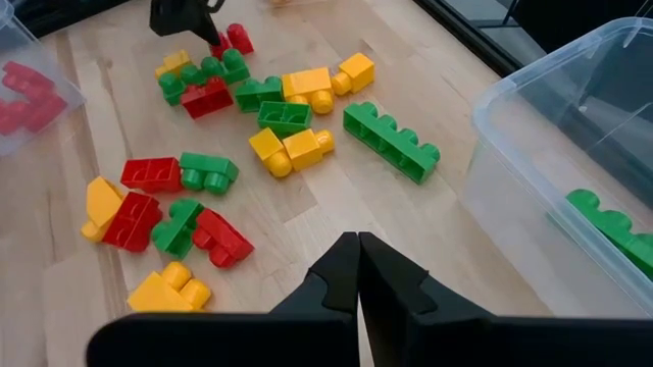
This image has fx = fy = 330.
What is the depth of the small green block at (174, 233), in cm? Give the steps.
Physical size ≈ 6.1 cm
Endpoints: (165, 251), (191, 200)
Apparent size = √((191 - 165)² + (251 - 200)²) = 57 px
Distance from the camera = focal length × physical size / apparent size = 330 × 6.1 / 57 = 35.3 cm
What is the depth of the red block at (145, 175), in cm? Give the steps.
Physical size ≈ 7.1 cm
Endpoints: (121, 177), (179, 174)
Apparent size = √((179 - 121)² + (177 - 174)²) = 58 px
Distance from the camera = focal length × physical size / apparent size = 330 × 7.1 / 58 = 40.4 cm
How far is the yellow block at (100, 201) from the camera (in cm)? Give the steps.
Physical size ≈ 6.7 cm
Endpoints: (84, 235), (110, 182)
Apparent size = √((110 - 84)² + (235 - 182)²) = 59 px
Distance from the camera = focal length × physical size / apparent size = 330 × 6.7 / 59 = 37.5 cm
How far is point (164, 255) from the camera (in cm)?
37.8
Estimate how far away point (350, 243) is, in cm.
9.3
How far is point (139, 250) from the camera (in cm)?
37.1
